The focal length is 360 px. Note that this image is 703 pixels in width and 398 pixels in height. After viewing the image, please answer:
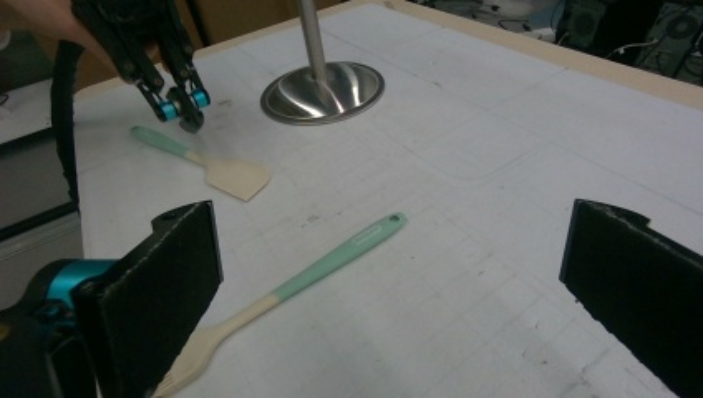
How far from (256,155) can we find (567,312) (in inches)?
11.12

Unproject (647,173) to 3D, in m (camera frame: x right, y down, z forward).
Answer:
(0.225, -0.019, 0.272)

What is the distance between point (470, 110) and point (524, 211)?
0.142 metres

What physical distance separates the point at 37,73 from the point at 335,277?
106.23 inches

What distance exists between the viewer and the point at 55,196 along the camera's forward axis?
4.487 feet

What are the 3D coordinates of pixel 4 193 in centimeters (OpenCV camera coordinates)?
(-138.6, -1.9, 143.0)

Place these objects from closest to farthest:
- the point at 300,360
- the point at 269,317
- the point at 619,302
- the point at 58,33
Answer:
the point at 619,302 < the point at 300,360 < the point at 269,317 < the point at 58,33

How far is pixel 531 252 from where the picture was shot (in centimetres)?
23.4

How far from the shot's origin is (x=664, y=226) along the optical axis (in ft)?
0.776

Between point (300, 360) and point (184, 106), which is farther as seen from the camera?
point (184, 106)

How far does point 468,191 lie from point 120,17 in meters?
0.297

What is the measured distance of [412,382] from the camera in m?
0.187

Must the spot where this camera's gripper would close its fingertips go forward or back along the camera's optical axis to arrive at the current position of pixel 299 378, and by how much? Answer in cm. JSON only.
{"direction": "forward", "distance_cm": 8.2}

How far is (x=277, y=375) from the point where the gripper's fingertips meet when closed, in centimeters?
13.4

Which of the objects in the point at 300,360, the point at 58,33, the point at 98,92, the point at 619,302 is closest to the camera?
the point at 619,302

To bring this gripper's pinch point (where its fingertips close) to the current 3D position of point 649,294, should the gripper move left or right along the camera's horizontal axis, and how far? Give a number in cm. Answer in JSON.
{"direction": "right", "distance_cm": 4.9}

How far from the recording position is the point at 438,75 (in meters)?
0.424

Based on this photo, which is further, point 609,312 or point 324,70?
point 324,70

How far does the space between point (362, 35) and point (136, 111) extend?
0.331 metres

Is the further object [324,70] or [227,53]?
[227,53]

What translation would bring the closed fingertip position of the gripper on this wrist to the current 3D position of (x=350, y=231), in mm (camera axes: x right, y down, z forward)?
(-9, 18, 154)

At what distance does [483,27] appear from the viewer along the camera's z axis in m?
0.534

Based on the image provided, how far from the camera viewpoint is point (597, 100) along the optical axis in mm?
350

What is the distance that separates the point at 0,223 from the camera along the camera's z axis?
1295mm

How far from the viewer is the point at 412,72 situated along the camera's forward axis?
437 millimetres

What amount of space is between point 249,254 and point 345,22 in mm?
471

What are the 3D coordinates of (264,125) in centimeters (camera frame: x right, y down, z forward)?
(-9.4, -7.8, 38.8)
